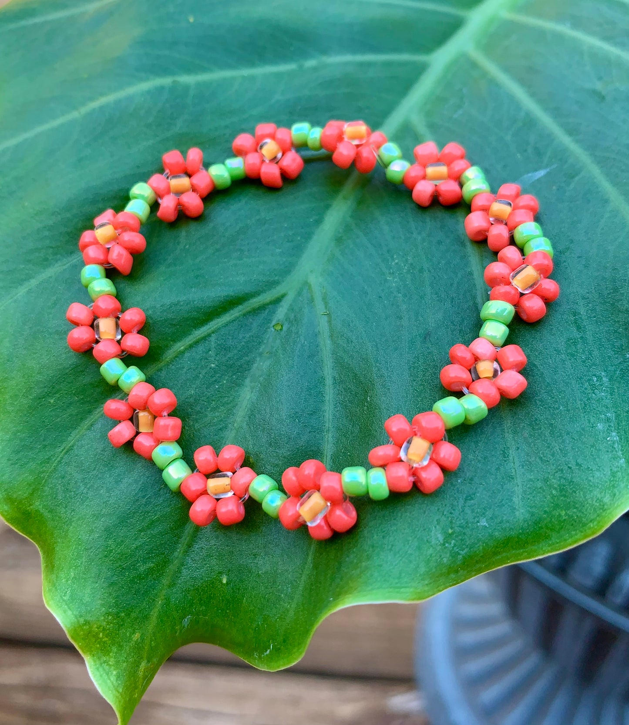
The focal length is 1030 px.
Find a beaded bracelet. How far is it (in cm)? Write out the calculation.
Position in the image: (406, 439)
Edges: (105, 378), (551, 261)
Size in the image = √((551 - 105)² + (378 - 261)²) = 461 px
Physical size ≈ 6.1 cm
Distance from the camera = focal length · physical size / size in the image = 1030 · 6.1 / 461 = 13.6 cm
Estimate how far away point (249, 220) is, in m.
0.147
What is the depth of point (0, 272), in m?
0.141
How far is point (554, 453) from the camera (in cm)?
12.8
